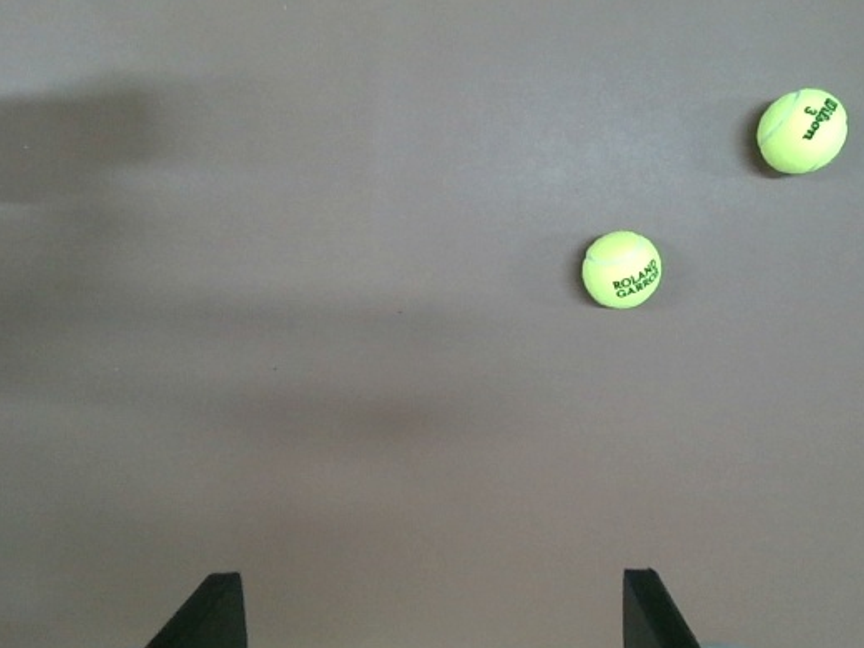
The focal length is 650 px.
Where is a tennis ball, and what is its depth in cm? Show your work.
Pixel: (803, 124)
Edges: (802, 89), (802, 172)
Size in the image = 172 − 89 = 83 px
True size ≈ 6.7 cm
Distance from the camera = focal length × true size / size in the image = 650 × 6.7 / 83 = 52.5 cm
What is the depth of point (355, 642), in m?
0.692
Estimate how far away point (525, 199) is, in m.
0.599
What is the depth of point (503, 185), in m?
0.597
